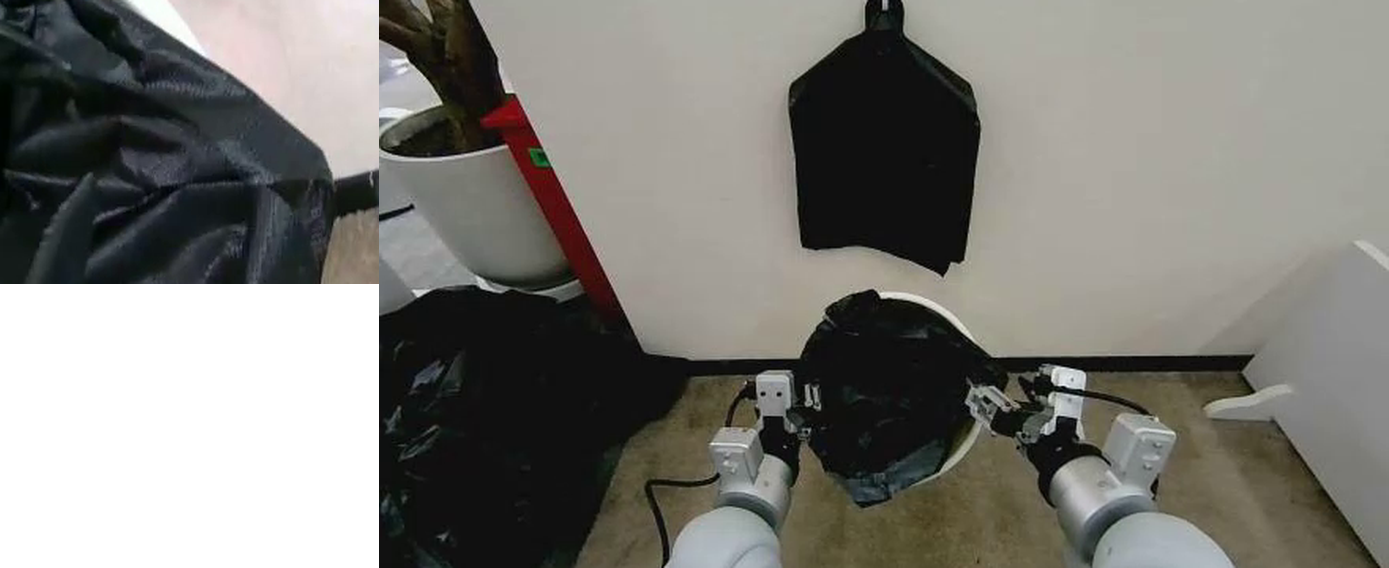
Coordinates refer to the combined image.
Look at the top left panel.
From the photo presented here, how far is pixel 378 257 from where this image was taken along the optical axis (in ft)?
1.946

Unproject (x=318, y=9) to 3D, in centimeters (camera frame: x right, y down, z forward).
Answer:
(14.3, -10.9, 50.1)

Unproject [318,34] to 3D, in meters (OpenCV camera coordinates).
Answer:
(0.148, -0.092, 0.517)

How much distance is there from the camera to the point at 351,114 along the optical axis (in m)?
0.571

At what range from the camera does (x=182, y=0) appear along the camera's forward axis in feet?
1.671

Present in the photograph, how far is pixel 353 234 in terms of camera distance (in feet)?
2.056

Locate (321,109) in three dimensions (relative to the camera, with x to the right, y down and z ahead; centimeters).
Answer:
(16.9, -3.1, 57.0)

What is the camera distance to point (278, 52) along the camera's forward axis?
20.96 inches

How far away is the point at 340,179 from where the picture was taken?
24.63 inches

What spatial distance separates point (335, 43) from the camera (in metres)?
0.521

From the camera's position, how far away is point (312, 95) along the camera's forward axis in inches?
22.09

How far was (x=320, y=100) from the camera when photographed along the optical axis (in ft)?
1.847
